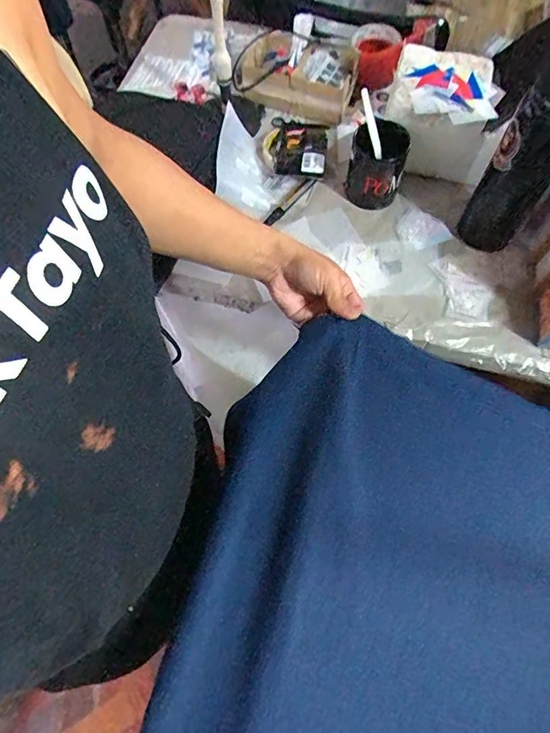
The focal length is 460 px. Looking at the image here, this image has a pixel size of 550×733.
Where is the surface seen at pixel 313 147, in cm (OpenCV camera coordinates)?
(6.3, -36.3, 76.5)

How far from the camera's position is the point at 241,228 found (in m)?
0.51

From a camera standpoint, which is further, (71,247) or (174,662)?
(174,662)

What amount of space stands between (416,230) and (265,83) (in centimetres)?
38.6

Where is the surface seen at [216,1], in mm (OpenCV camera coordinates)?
(-82, -508, 641)

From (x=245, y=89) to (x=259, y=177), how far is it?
18.6 cm

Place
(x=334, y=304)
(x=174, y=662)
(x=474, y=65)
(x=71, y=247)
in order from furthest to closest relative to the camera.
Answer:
(x=474, y=65) → (x=334, y=304) → (x=174, y=662) → (x=71, y=247)

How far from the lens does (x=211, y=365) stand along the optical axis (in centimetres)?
97.9

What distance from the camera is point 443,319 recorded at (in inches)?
25.63

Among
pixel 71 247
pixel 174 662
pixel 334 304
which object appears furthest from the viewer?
pixel 334 304

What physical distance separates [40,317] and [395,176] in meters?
0.61

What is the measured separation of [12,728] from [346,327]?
130.3cm

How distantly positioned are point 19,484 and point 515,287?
0.66m

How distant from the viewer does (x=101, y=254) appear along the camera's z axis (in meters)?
0.24

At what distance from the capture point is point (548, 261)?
0.62 m

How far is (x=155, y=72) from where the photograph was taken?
90.0 cm

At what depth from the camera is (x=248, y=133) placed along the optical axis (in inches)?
31.88

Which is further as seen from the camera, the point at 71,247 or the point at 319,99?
the point at 319,99

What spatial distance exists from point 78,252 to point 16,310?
4.4 centimetres

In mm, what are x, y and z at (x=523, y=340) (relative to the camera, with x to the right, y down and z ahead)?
(349, -36, 647)

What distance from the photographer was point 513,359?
63.6 centimetres

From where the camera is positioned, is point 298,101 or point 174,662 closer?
point 174,662

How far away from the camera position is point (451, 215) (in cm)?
79.5
